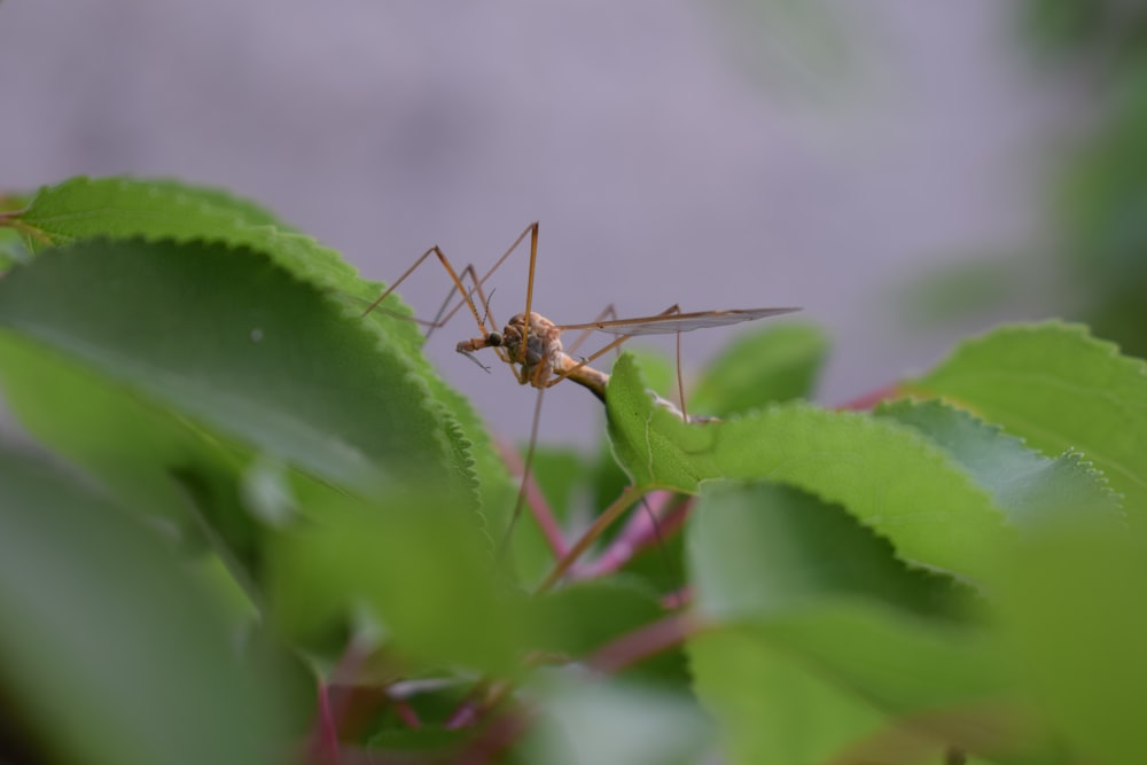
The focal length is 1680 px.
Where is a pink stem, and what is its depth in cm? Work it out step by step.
Location: (640, 533)
Opposite edges: (578, 578), (691, 500)
Size in pixels = sqrt((691 - 578)**2 + (578 - 500)**2) = 137 px
True size ~ 1.1 cm
Distance = focal length * true size / size in pixels = 1680 * 1.1 / 137 = 13.5 cm
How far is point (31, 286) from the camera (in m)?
0.10
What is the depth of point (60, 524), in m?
0.08
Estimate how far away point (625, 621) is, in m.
0.11
